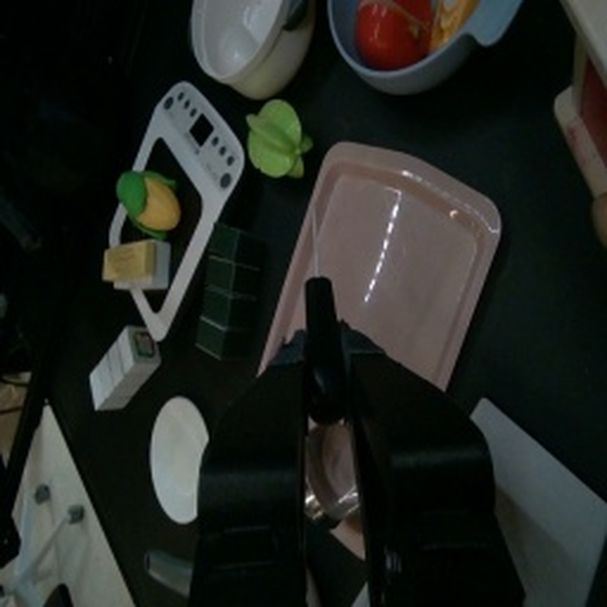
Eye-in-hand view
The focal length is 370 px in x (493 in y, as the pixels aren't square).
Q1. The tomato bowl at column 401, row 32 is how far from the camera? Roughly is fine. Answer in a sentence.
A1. The camera is separated from the tomato bowl at column 401, row 32 by 25 centimetres.

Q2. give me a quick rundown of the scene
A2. A black gripper is reaching over a dark tabletop with a pink tray in the middle. Around it are toy food pieces, some blocks, a white frame and an oval white item. Bowls sit along the top edge, and the lighting is dim.

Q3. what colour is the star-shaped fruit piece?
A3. It's light green.

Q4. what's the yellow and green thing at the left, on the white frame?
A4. a toy corn cob

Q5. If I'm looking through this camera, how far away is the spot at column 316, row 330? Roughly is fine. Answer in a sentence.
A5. Measured from the camera, the spot at column 316, row 330 is 13 centimetres away.

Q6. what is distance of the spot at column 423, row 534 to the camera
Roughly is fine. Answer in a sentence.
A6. In this image, the depth of the spot at column 423, row 534 is roughly 7 centimetres.

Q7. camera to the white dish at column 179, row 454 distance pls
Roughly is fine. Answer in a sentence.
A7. The depth of the white dish at column 179, row 454 is 42 centimetres.

